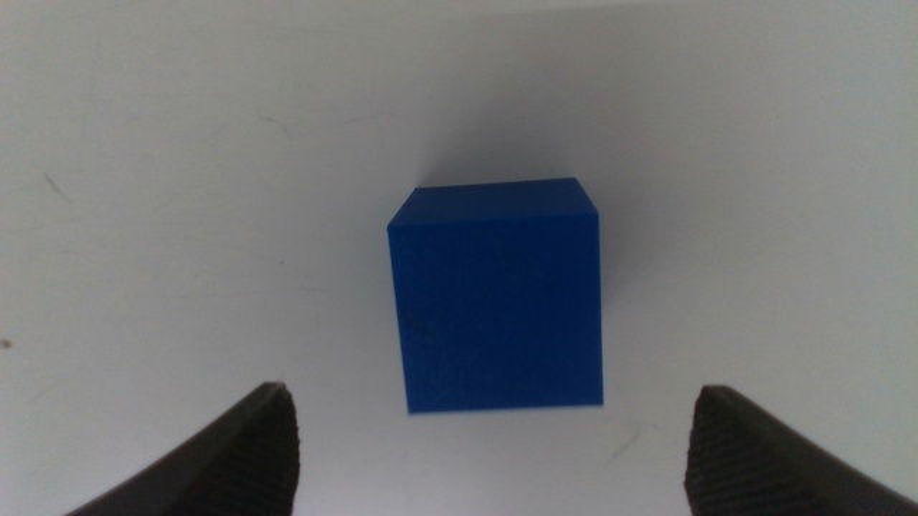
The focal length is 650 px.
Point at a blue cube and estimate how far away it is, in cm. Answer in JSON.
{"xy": [492, 242], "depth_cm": 14.7}
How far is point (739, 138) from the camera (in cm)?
18.5
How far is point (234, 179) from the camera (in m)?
0.195
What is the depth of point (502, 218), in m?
0.146
